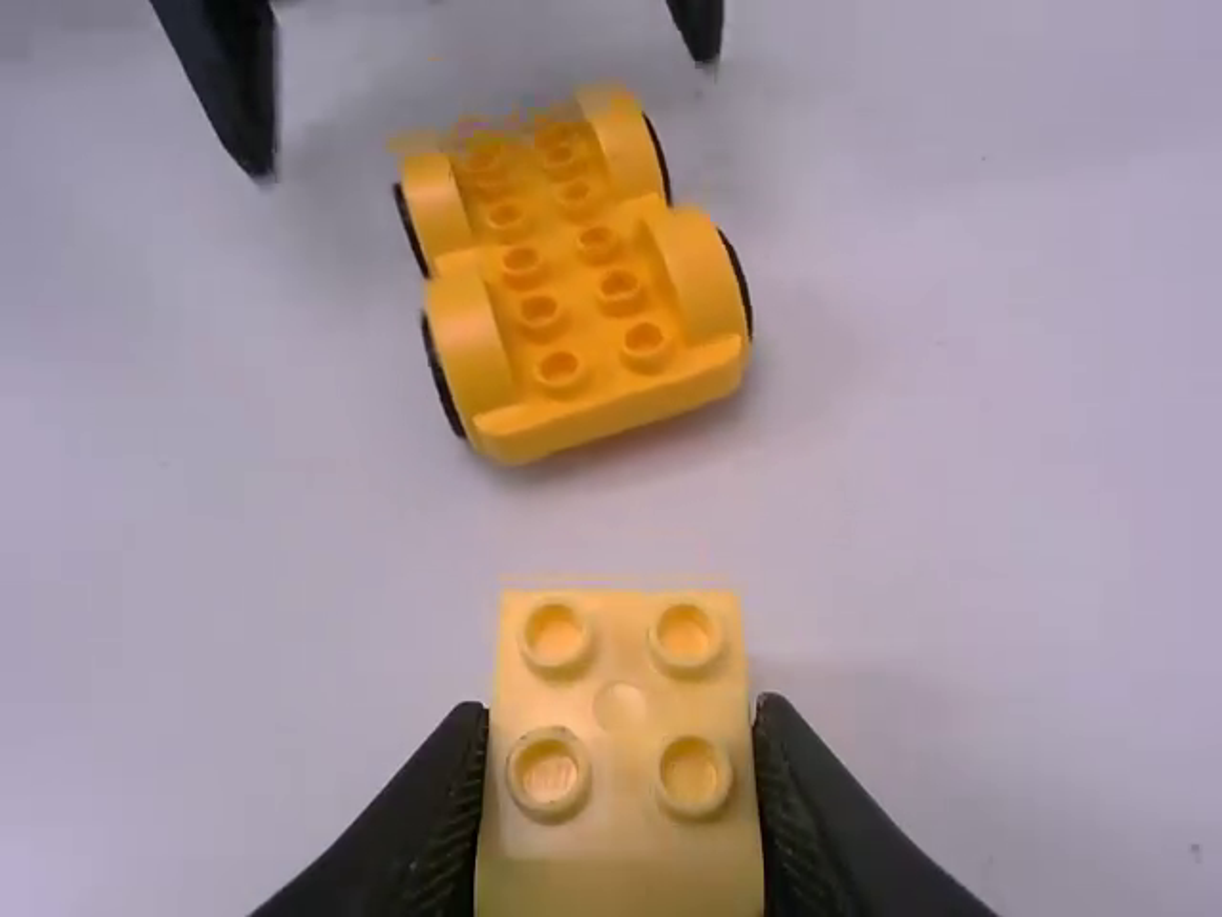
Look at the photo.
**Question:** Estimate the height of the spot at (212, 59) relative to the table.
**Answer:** Its height is 61mm.

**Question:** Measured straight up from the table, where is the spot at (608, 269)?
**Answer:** It's 23mm up.

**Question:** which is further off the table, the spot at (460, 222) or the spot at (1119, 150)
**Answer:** It's the spot at (460, 222).

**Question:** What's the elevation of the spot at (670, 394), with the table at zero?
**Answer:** Its height is 16mm.

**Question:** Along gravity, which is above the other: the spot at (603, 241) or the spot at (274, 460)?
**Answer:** The spot at (603, 241) is higher.

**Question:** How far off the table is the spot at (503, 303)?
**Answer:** Its height is 23mm.

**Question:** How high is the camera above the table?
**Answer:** It's 121mm up.

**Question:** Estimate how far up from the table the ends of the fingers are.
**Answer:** The drop is 24mm.

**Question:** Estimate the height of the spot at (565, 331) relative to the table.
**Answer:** Its height is 21mm.

